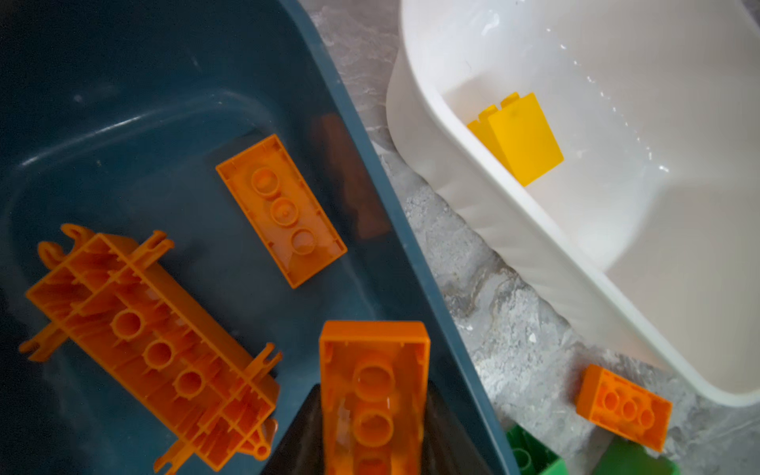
Give the horizontal offset in the image from the fingertips to the orange oblong brick near (626, 409).
17.0 centimeters right
Give the vertical distance between the gripper's pointing direction and the orange oblong brick near (626, 409) in the hand-mounted camera view.
8.1 centimeters down
Along the line the hand is pointing, how far ahead of the fingertips does the orange oblong brick near (626, 409) lie?
roughly 4.8 centimeters
